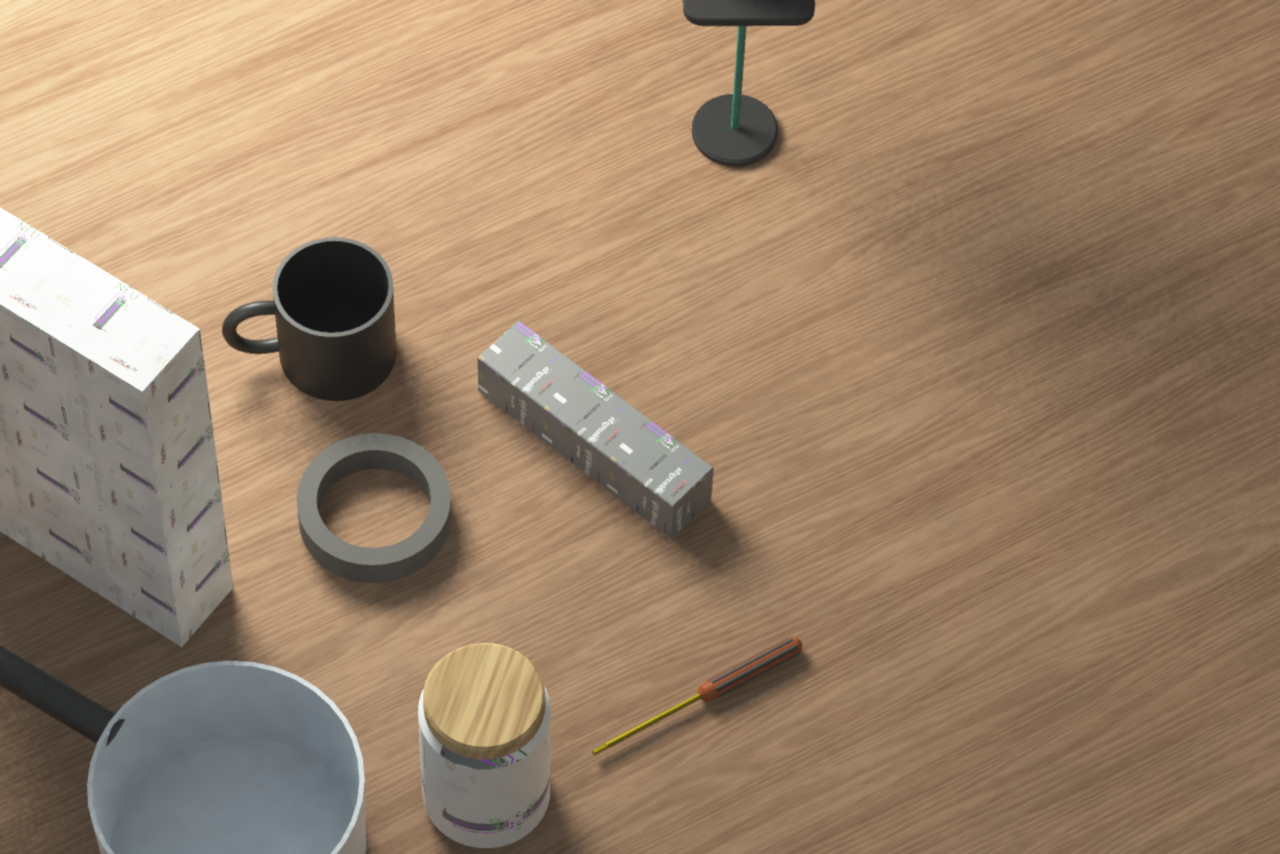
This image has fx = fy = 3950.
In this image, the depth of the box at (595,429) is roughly 263 cm.
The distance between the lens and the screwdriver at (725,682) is 257 cm.
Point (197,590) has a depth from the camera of 256 cm.
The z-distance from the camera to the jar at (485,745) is 240 cm.
